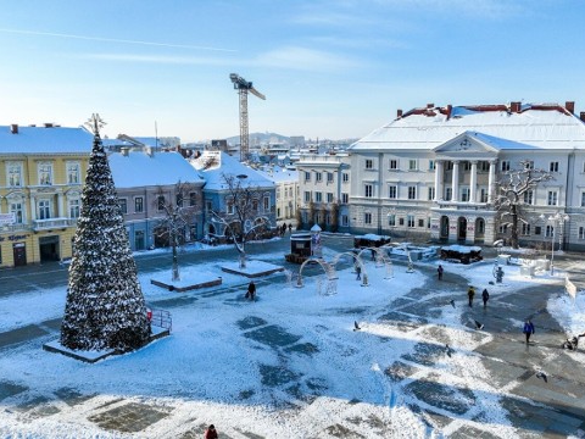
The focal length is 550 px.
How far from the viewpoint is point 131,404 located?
20177 millimetres

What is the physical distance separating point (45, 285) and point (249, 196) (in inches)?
836

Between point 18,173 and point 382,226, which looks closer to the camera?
point 18,173

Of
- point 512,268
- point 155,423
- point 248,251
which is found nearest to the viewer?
point 155,423

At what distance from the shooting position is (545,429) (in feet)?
61.0

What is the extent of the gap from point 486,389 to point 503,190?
38098 millimetres

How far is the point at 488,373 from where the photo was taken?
2324 cm

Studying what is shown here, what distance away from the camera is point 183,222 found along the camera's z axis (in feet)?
182

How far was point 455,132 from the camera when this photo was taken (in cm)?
6155

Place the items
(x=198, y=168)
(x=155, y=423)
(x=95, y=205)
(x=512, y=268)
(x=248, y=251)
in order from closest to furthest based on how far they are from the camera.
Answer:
(x=155, y=423)
(x=95, y=205)
(x=512, y=268)
(x=248, y=251)
(x=198, y=168)

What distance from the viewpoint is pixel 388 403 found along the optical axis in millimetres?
20501

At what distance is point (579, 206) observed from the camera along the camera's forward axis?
177 ft

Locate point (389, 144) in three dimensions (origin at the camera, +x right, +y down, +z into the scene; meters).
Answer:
(11.33, -8.77, 64.18)

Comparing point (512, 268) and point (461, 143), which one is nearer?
point (512, 268)

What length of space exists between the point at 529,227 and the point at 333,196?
2337cm

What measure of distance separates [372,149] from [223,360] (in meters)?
44.1

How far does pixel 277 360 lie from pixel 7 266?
1222 inches

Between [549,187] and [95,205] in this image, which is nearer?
[95,205]

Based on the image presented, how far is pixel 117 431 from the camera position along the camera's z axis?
59.7 feet

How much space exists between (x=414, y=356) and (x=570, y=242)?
121 ft

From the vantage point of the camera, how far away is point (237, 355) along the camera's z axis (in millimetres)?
25083

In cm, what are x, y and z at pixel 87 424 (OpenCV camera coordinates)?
(-696, 696, 1855)

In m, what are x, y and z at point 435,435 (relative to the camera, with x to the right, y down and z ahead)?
(4.71, 7.12, 18.07)
